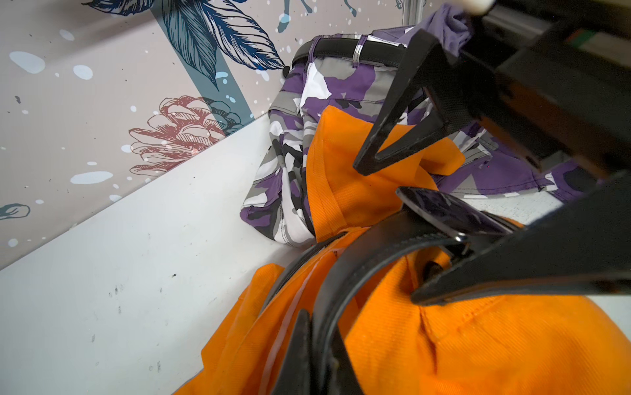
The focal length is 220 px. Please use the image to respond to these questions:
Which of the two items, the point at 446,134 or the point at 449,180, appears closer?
the point at 446,134

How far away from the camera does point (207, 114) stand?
535 millimetres

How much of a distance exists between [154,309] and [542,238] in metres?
0.413

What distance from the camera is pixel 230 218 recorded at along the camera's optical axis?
389 millimetres

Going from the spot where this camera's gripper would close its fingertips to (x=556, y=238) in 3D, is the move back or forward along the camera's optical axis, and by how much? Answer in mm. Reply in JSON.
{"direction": "back", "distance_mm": 33}

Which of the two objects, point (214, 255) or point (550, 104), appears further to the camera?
point (214, 255)

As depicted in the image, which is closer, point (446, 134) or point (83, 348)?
point (446, 134)

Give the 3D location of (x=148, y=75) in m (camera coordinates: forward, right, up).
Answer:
(0.442, -0.331, 0.219)

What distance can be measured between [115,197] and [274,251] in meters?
0.447

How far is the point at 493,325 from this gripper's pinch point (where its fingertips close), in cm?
9.1

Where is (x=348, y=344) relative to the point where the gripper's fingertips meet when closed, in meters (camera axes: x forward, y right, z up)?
(0.003, 0.015, -0.012)

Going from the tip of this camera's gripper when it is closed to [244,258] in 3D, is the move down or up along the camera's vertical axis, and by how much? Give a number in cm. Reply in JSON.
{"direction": "down", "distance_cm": 4.2}

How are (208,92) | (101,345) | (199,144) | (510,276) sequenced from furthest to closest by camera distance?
(199,144) → (208,92) → (101,345) → (510,276)

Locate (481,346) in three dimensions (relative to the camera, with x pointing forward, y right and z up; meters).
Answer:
(0.108, 0.082, -0.070)

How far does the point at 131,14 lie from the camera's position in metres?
0.388

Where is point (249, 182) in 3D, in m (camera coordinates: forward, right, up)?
(0.431, -0.124, 0.019)

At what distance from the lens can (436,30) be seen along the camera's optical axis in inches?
17.12

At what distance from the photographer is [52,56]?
36.2 cm

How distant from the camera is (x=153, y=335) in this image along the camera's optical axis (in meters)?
0.295

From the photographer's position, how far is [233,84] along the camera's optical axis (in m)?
0.536

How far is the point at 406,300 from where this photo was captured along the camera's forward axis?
0.359 ft

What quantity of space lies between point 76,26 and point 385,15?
72.0 cm

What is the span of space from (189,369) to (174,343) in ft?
0.131

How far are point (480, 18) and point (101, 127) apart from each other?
0.606 m

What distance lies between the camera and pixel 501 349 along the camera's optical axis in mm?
109

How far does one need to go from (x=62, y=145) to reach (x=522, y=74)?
0.654m

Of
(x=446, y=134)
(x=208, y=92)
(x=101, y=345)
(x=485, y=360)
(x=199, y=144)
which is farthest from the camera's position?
(x=199, y=144)
